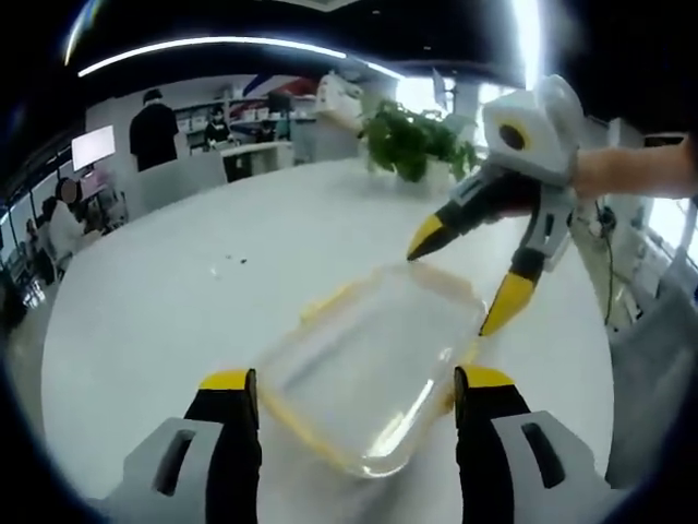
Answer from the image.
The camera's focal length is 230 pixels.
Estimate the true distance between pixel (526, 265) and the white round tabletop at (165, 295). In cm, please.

about 41.9 cm

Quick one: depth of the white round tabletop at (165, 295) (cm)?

about 25.2 cm

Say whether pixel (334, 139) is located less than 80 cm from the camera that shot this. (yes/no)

no

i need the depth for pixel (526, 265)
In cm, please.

about 12.6 cm

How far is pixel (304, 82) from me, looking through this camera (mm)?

about 4328 mm

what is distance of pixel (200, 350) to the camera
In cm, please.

about 19.2 cm

